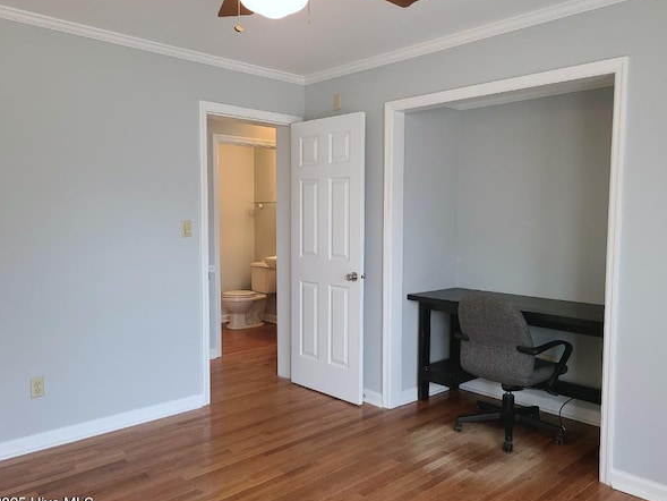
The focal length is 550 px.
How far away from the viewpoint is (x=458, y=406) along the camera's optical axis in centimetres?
391

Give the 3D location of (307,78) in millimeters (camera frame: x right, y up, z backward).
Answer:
(-202, 1336, -4307)

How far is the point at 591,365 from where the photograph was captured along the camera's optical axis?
3557 mm

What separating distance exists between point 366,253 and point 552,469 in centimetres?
179

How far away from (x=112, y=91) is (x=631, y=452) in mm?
3481

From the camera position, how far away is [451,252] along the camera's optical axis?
168 inches

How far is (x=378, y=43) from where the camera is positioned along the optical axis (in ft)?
11.4

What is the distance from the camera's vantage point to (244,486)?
107 inches

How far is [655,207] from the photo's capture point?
2.54m

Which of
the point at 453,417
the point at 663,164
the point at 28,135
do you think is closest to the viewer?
the point at 663,164

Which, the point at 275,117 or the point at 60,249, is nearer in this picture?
the point at 60,249

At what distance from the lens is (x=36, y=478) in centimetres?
281

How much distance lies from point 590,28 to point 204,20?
2.03 m

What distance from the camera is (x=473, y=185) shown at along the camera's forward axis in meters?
4.19

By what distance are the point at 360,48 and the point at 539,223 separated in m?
1.70

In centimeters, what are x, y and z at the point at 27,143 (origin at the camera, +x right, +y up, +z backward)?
(-168, 59, -306)

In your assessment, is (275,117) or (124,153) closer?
(124,153)

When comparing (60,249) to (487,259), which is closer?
(60,249)

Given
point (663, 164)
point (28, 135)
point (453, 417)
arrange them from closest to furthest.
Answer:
point (663, 164) < point (28, 135) < point (453, 417)

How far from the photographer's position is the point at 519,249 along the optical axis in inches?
155

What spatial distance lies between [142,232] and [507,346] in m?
2.34

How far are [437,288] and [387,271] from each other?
1.86 ft

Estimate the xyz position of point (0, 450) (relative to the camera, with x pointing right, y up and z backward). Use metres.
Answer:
(-1.82, -1.09, -3.03)
